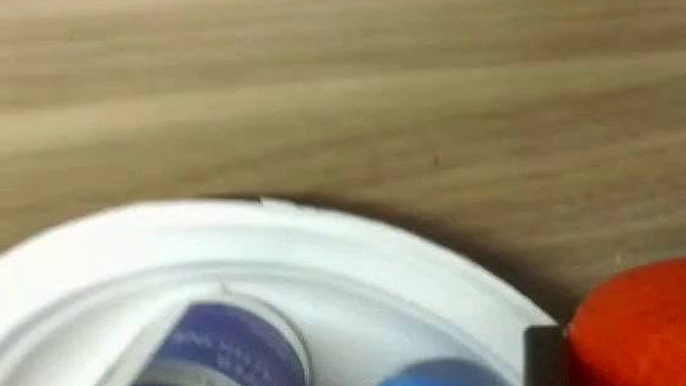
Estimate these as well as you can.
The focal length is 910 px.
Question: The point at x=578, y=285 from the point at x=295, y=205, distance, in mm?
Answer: 75 mm

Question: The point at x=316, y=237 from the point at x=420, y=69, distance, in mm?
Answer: 46 mm

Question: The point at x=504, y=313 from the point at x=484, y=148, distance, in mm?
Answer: 41 mm

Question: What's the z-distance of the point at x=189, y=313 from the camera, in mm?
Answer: 232 mm

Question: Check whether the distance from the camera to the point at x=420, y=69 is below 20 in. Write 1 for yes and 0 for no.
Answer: 1

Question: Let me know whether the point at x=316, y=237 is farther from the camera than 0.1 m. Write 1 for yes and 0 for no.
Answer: 1

